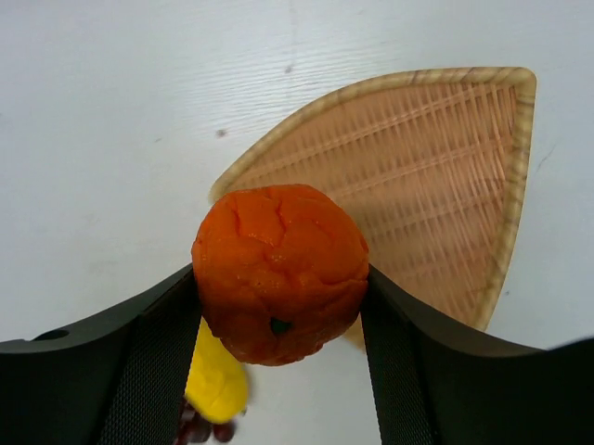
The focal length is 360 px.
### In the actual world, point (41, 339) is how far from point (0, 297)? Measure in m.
Approximately 0.368 meters

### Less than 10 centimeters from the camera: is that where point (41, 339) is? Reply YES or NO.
YES

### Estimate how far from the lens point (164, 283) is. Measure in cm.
Approximately 11.4 centimeters

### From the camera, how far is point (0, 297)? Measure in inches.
Approximately 13.8 inches

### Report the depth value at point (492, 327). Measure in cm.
Approximately 30.2 centimeters

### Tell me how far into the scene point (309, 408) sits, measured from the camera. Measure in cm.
Approximately 33.8 centimeters

